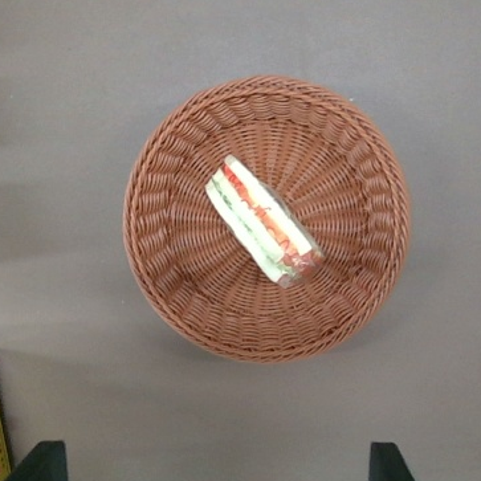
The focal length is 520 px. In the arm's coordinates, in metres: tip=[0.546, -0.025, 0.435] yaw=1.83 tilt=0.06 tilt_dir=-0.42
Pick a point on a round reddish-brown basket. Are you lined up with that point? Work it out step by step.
Round reddish-brown basket: pixel (179, 265)
Spot straight below the gripper: (257, 270)
Offset right in the picture ≈ -0.092 m
Offset up in the picture ≈ -0.013 m
Picture right, in the arm's axes = (cos(yaw), sin(yaw)) = (cos(1.83), sin(1.83)) = (-0.256, 0.967)
Picture up, in the arm's axes = (-sin(yaw), cos(yaw)) = (-0.967, -0.256)
Move = offset right × picture right + offset up × picture up = -0.092 × (-0.256, 0.967) + (-0.013) × (-0.967, -0.256) = (0.036, -0.086) m
Goal = tip + move = (0.546, -0.025) + (0.036, -0.086) = (0.582, -0.111) m
Distance to move = √(0.036² + (-0.086)²) = 0.093 m
Lined up (within 0.02 m)? 0.093 ≥ 0.02, so no
